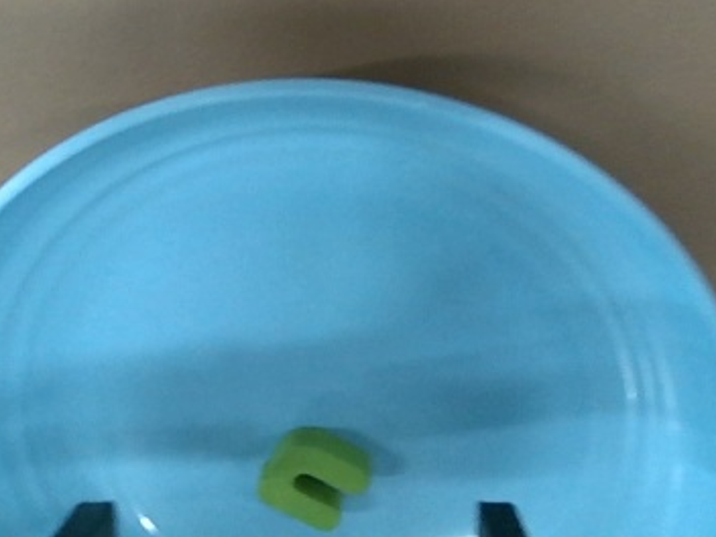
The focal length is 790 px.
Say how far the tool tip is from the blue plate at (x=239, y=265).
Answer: 6.0 centimeters
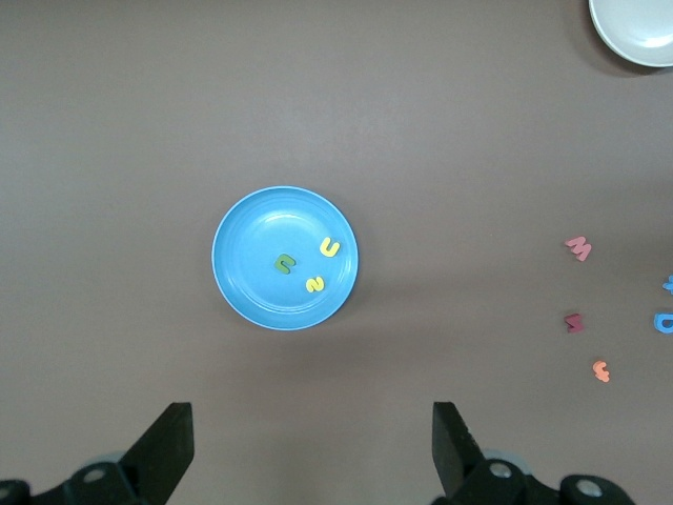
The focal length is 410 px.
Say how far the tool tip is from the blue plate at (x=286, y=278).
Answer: 41.5 centimeters
